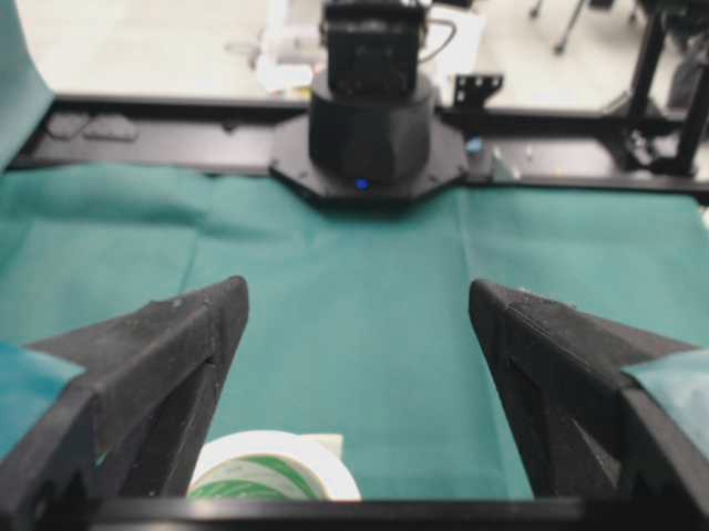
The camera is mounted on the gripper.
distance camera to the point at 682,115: 0.833 meters
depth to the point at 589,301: 0.566 meters
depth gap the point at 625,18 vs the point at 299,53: 0.621 meters
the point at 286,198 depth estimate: 0.683 meters
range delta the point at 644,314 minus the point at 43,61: -2.370 meters
